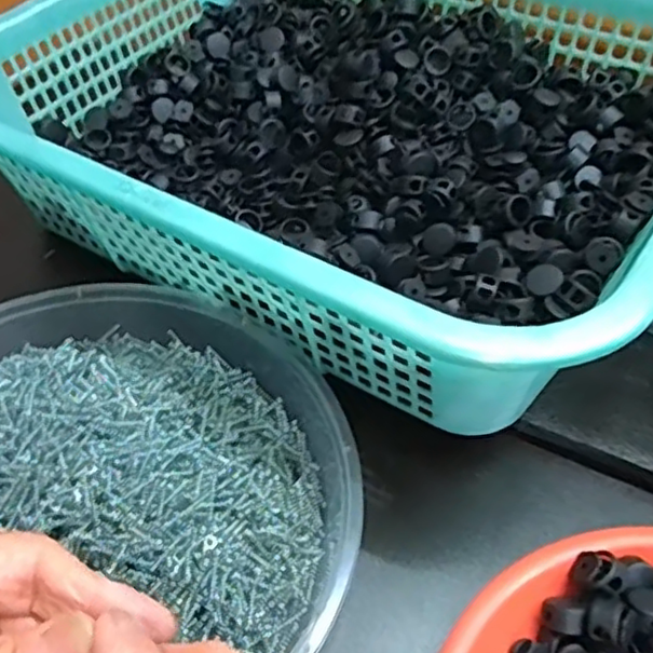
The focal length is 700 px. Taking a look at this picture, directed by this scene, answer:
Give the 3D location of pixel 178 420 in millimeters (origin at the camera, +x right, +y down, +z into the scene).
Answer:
(-68, 43, 312)

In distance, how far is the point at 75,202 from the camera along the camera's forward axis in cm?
36.9

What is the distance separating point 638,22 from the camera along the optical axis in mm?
417

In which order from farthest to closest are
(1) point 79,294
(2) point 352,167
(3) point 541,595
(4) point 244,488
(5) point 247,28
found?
(5) point 247,28 > (2) point 352,167 > (1) point 79,294 > (4) point 244,488 > (3) point 541,595

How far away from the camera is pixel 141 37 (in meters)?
0.490

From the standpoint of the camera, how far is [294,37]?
0.478m

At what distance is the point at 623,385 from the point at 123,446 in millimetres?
241

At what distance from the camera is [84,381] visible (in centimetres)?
32.0

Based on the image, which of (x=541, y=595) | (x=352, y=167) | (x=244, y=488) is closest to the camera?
(x=541, y=595)

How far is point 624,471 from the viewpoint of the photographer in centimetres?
32.3

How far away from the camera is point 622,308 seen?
0.802 ft

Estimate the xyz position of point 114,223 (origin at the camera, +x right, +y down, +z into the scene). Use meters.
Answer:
(-0.109, -0.051, 0.360)

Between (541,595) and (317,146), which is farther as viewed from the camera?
(317,146)

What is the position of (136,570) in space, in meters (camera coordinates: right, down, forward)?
(-0.077, 0.098, 0.269)

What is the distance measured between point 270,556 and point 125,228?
0.179 m

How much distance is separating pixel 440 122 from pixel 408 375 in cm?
19.0

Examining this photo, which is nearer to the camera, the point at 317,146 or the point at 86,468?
the point at 86,468

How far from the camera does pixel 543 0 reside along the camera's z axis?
44.1 cm

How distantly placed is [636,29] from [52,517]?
1.314ft

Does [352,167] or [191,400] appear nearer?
[191,400]

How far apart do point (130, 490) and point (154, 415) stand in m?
0.039

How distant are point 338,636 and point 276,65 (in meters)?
0.354

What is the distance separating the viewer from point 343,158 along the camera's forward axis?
0.413 meters
